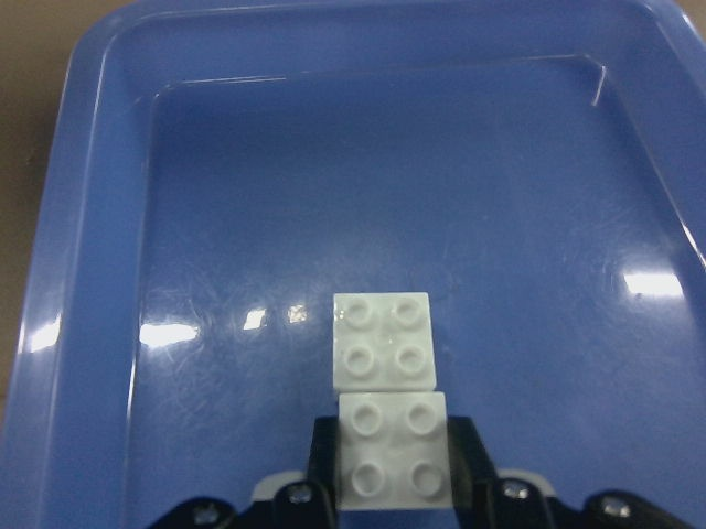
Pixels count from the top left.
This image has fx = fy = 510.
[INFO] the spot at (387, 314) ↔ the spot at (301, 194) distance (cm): 7.3
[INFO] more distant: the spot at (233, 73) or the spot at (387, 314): spot at (233, 73)
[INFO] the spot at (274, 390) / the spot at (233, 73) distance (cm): 15.2
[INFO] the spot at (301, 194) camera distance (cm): 21.4
